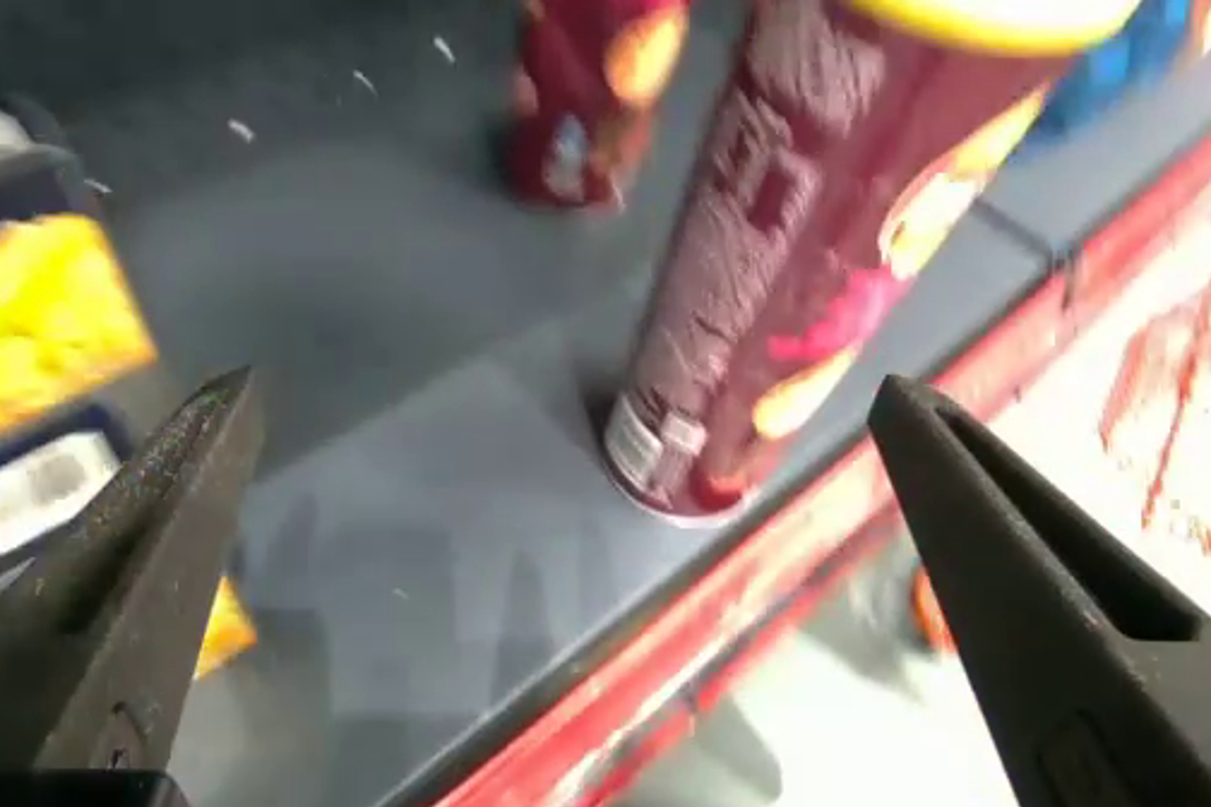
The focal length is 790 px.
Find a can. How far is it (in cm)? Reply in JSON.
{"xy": [599, 46], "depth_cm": 31.4}
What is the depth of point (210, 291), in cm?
32.9
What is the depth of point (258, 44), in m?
0.388
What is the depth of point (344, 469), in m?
0.295
